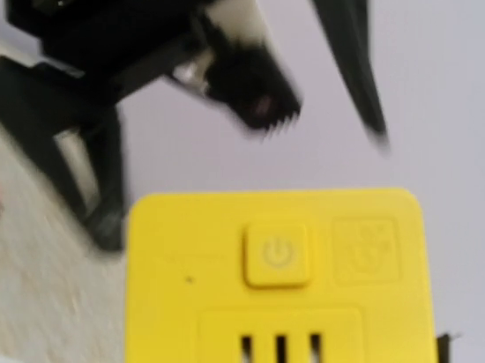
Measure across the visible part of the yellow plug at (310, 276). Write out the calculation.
True size ≈ 5.5 cm
Edge pixels: (128, 276), (428, 276)
Size in pixels = 428 - 128 = 300 px
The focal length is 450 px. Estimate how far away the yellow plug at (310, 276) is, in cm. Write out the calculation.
Distance from the camera = focal length × true size / size in pixels = 450 × 5.5 / 300 = 8.2 cm
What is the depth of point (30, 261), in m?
0.438
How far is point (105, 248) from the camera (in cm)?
14.3
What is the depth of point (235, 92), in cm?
22.0
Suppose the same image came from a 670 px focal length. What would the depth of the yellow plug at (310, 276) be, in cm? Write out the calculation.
Distance from the camera = focal length × true size / size in pixels = 670 × 5.5 / 300 = 12.3 cm
